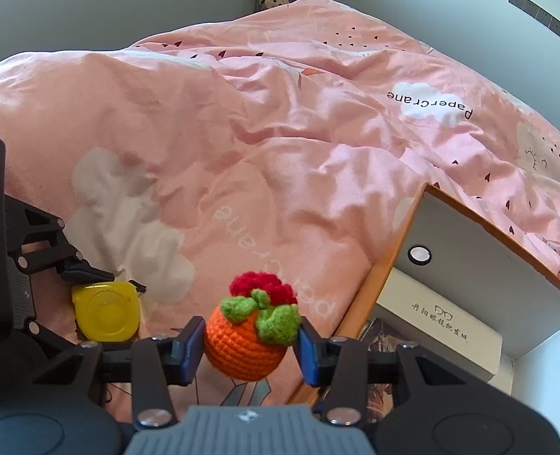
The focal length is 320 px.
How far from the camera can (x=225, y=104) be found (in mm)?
363

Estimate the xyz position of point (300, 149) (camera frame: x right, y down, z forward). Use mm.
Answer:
(24, -86, 353)

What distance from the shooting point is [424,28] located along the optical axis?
1434 millimetres

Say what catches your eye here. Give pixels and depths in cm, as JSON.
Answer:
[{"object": "crochet fruit", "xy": [249, 336], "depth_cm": 12.2}, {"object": "orange box", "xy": [393, 259], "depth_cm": 17.5}]

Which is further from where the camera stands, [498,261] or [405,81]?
[405,81]

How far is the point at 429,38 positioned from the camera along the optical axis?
1.46 metres

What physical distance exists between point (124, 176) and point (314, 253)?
0.18 meters

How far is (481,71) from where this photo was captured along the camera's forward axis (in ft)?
4.54

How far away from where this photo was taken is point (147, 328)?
22.8cm

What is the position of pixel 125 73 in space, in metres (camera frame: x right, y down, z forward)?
(-0.148, -0.156, 0.268)

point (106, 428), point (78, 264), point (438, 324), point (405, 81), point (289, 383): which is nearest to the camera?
point (106, 428)

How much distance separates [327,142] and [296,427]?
37.8cm

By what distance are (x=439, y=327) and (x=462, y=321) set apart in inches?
1.26

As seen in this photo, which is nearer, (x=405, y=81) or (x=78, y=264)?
(x=78, y=264)

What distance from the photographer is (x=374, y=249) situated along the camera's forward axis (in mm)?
314

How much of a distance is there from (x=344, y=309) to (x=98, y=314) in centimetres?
20.0

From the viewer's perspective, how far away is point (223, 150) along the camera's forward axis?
0.34 m

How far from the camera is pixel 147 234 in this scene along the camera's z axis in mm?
271
